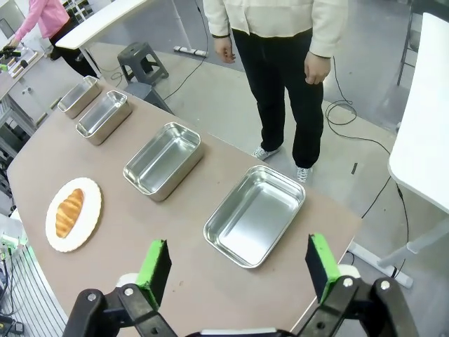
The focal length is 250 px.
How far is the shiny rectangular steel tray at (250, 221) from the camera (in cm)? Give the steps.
Physical span ≈ 19.2 cm
Edge pixels: (225, 255), (284, 175)
Apparent span = √((284 − 225)² + (255 − 175)²) = 99 px
Depth = focal length × physical span / apparent span = 250 × 19.2 / 99 = 48.5 cm
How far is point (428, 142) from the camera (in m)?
0.492
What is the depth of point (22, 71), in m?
1.433
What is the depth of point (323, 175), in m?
1.486
